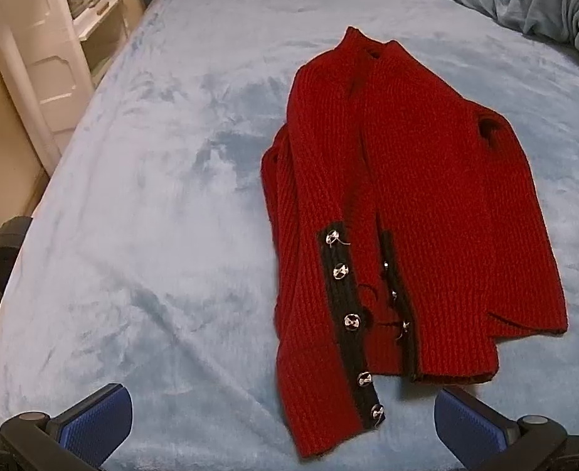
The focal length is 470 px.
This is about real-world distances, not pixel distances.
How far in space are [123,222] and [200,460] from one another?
0.311 m

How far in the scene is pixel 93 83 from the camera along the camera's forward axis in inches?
46.15

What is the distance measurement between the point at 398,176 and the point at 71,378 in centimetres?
40.8

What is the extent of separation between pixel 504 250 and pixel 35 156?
1326 millimetres

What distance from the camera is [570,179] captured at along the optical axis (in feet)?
1.812

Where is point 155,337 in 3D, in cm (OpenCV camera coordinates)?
(-12.5, 9.3, 41.4)

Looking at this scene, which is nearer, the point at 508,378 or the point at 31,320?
the point at 508,378

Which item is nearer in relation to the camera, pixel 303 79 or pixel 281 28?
pixel 303 79

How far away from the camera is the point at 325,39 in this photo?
2.939 ft

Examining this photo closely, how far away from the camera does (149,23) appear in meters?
1.077

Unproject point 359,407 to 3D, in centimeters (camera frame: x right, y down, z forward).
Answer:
(5.5, 13.4, 34.5)

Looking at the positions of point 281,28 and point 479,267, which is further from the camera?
point 281,28

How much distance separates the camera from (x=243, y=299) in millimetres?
441

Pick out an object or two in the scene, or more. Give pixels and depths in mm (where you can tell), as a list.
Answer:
- blue bed (150, 246): 505 mm
- black button band (350, 324)

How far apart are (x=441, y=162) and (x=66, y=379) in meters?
0.473

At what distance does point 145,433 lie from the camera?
34.7 centimetres

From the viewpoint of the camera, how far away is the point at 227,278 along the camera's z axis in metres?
0.461

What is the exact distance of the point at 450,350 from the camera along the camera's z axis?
0.356 metres
